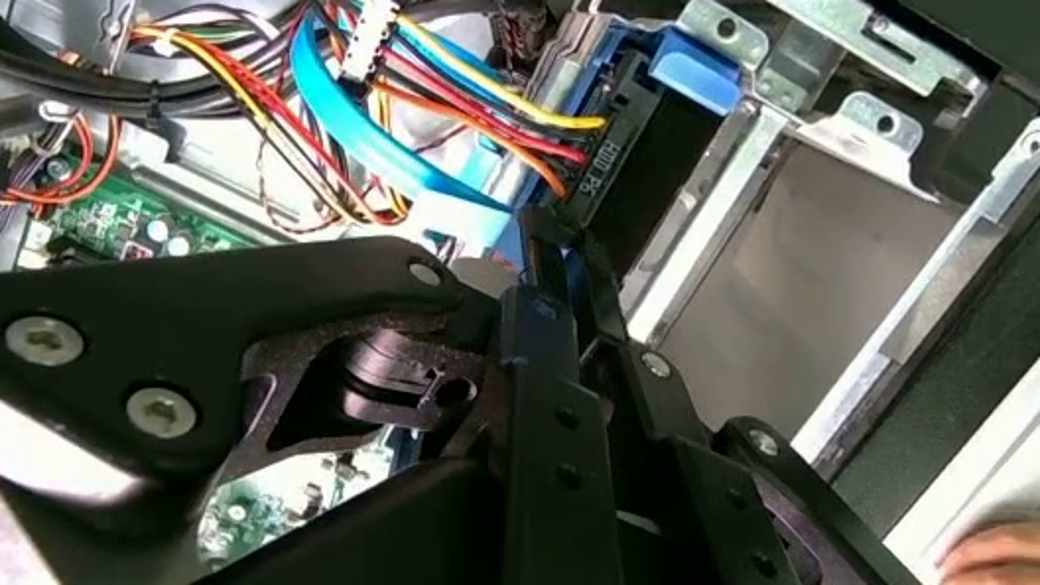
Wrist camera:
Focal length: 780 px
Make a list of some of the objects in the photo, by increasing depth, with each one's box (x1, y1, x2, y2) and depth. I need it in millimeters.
- blue plastic drive bracket: [650, 30, 743, 116], 141 mm
- blue ribbon cable: [292, 18, 510, 242], 148 mm
- green circuit board: [47, 175, 256, 260], 301 mm
- green circuit board: [199, 479, 301, 567], 351 mm

